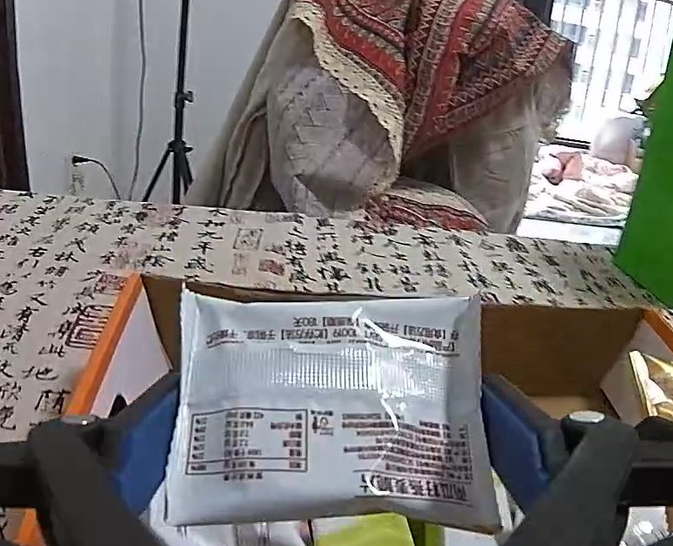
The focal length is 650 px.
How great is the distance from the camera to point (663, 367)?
19.0 cm

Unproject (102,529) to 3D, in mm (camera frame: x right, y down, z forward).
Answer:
(-27, 31, 69)

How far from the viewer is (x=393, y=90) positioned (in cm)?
103.3

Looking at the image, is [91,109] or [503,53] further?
[91,109]

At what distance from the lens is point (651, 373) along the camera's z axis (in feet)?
0.62

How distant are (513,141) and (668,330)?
0.87 m

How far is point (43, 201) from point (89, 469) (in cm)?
58.8

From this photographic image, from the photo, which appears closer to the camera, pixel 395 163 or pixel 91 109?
pixel 395 163

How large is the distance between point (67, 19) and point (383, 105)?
807 mm

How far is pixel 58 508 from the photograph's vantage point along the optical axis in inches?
2.89

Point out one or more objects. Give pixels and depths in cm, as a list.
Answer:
- silver packet (329, 407): 14.2 cm
- cardboard box (551, 346): 39.8 cm

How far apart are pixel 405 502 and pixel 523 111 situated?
3.674ft

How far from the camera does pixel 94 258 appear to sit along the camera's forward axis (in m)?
0.52

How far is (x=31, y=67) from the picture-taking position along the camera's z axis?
1.18 meters

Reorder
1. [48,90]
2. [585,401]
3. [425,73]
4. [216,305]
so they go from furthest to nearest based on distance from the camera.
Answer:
1. [48,90]
2. [425,73]
3. [585,401]
4. [216,305]

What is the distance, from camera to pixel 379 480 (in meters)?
0.13

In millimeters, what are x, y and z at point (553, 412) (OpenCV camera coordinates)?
(139, 91, 398)

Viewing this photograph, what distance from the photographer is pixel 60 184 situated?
143.2 cm
